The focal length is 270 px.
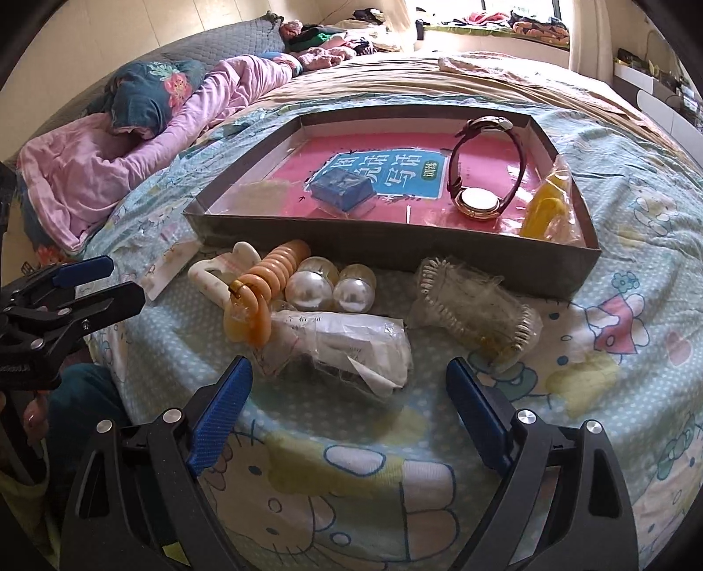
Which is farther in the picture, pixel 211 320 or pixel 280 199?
pixel 280 199

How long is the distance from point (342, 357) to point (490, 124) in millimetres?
147

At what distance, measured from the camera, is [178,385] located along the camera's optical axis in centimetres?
12.7

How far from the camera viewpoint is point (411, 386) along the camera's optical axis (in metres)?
0.11

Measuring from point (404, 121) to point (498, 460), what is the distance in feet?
1.10

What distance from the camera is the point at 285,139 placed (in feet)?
1.00

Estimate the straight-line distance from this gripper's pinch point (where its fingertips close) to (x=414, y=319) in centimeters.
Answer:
3.9

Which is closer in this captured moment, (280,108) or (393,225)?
(393,225)

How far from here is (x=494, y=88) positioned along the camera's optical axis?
40.2 cm

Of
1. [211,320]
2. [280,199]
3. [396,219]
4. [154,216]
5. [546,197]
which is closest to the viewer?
[546,197]

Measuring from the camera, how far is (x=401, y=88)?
0.47 meters

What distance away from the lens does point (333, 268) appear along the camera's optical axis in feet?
0.46

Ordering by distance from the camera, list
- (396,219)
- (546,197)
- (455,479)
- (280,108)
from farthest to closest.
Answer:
1. (280,108)
2. (396,219)
3. (546,197)
4. (455,479)

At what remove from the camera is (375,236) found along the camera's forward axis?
5.46 inches

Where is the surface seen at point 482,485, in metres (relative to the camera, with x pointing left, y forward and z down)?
(-0.049, 0.070, 0.072)

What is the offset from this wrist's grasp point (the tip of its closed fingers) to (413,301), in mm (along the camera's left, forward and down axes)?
(-34, 14, -30)

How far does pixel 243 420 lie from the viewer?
106mm

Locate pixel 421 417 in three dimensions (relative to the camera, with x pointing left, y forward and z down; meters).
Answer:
(-0.031, 0.103, 0.055)

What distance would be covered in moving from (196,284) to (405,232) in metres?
0.13

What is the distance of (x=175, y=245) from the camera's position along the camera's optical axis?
21.3 cm

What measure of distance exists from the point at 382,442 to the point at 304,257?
106 millimetres

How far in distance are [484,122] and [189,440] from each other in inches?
7.81

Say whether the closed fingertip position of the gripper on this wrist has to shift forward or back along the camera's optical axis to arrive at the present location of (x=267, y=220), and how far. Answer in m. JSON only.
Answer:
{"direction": "forward", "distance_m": 0.029}

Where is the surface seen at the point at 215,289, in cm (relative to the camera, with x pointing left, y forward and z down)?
(7.8, 14.5, 0.0)

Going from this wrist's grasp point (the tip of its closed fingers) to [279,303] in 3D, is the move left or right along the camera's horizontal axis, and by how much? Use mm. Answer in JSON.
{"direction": "left", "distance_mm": 34}

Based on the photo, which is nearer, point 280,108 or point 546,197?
point 546,197

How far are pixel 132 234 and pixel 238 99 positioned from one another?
0.78 meters
